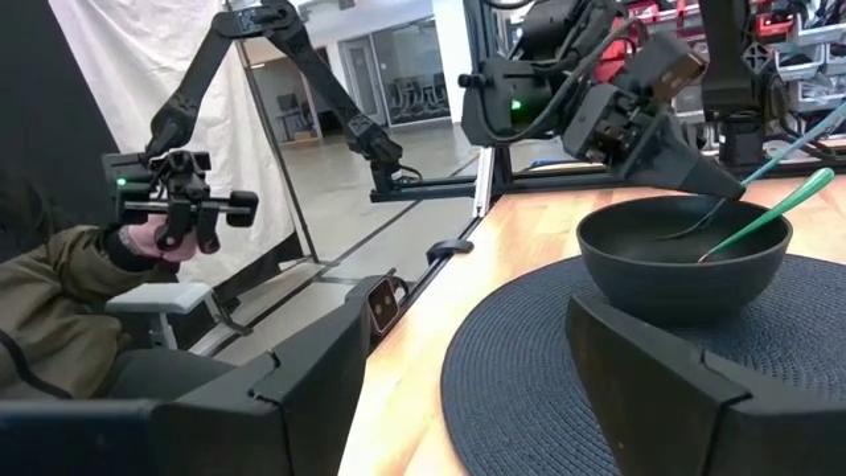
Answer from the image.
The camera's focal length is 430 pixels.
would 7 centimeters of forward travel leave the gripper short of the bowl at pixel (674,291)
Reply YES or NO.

YES.

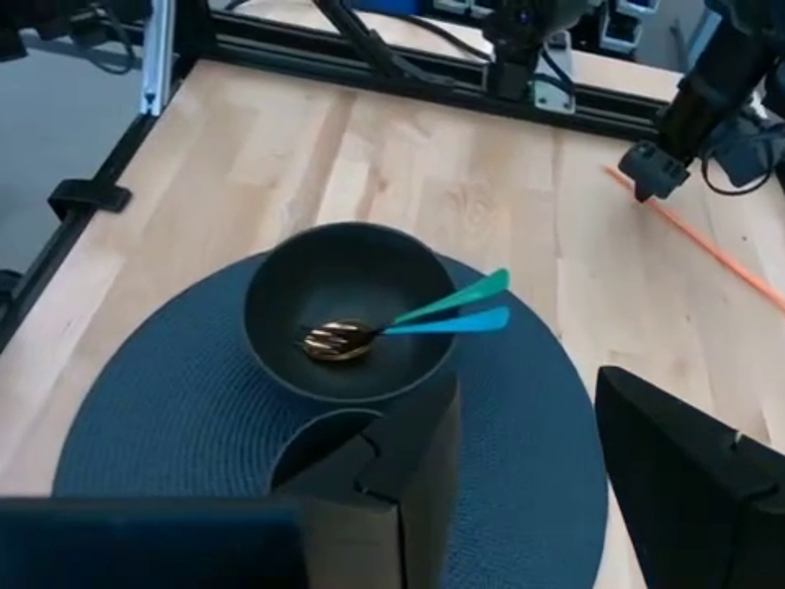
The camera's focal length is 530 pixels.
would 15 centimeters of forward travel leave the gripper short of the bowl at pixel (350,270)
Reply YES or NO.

YES.

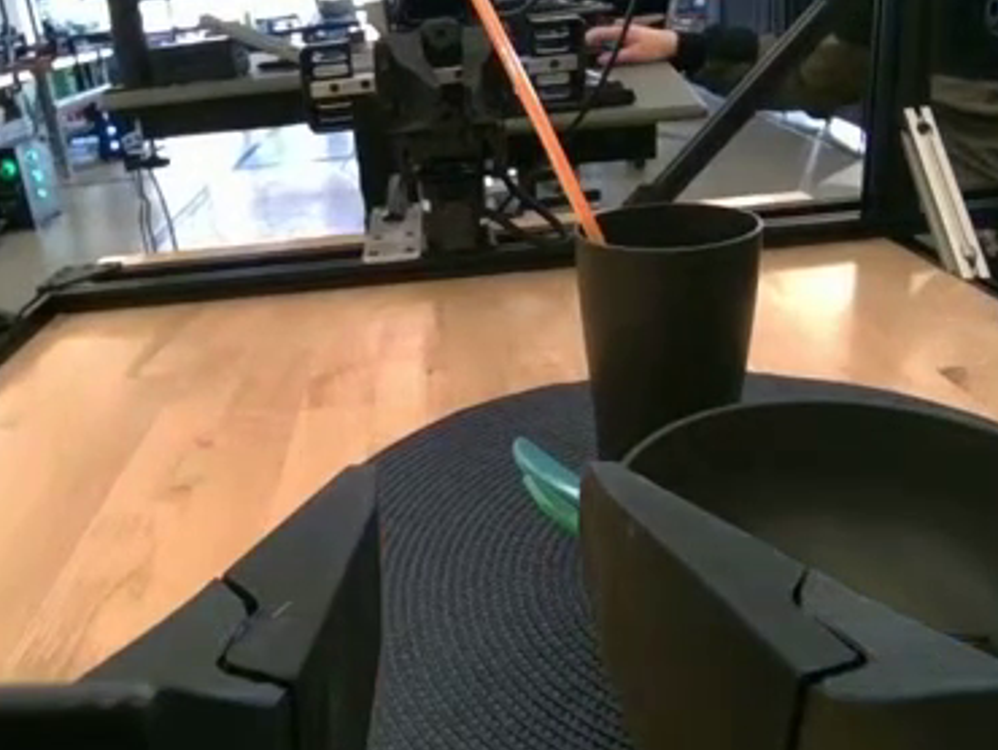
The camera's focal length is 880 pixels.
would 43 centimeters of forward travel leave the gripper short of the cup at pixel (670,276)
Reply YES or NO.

NO.

